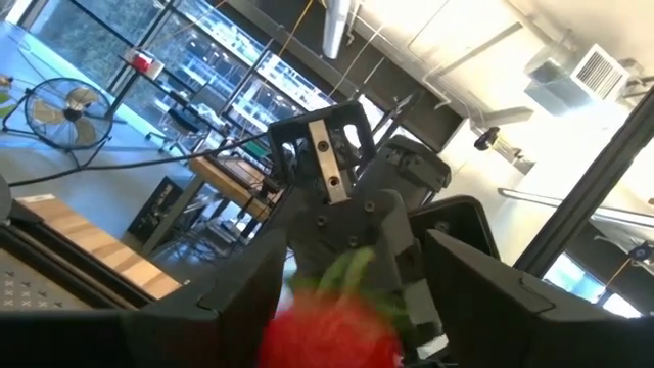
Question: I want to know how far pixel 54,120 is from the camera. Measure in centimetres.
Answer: Its depth is about 243 cm.

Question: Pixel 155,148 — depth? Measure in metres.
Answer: Estimated at 3.87 m.

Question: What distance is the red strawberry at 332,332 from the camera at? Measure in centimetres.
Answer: Approximately 9 cm.

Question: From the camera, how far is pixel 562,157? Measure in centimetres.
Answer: Its depth is about 380 cm.

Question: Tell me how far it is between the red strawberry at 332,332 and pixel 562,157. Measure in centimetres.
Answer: About 461 cm.

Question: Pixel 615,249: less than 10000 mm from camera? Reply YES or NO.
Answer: YES

